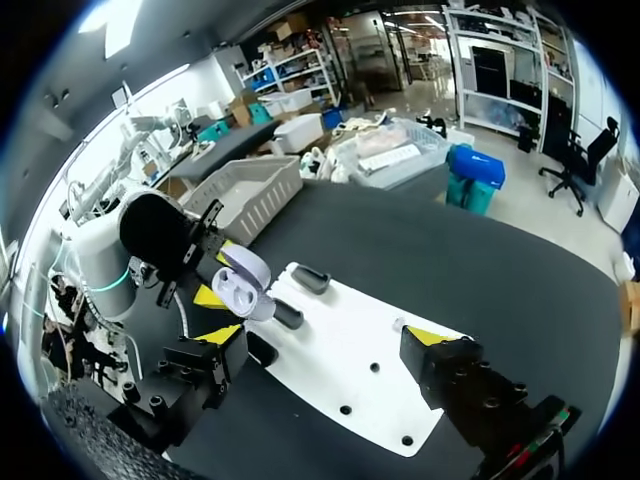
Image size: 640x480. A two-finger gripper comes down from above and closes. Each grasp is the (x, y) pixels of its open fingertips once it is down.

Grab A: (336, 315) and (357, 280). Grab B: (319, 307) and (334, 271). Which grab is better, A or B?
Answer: B

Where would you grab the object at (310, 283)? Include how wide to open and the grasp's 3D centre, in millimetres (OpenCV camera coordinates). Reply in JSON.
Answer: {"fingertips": [[304, 298], [323, 271]], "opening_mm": 49, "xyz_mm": [-15, 48, 299]}

